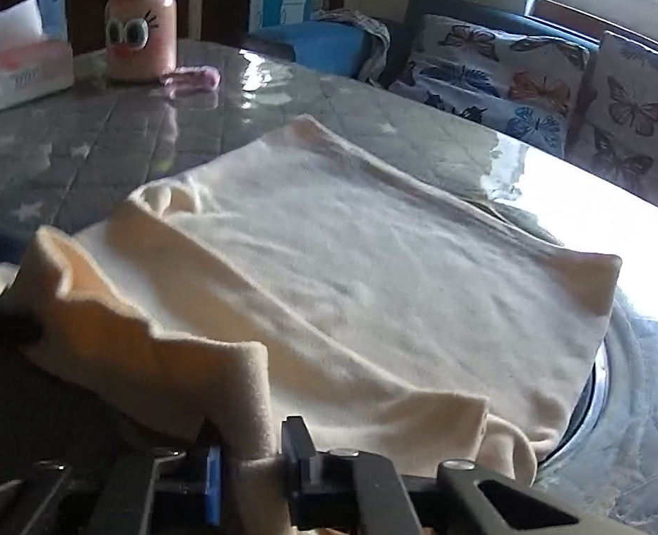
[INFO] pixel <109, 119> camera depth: 0.441 m
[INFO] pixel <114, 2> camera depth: 0.489 m
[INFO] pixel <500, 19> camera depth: 1.657 m
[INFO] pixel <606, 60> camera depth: 1.444 m
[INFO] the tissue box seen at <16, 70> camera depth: 0.446 m
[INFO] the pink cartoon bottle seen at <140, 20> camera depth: 0.495 m
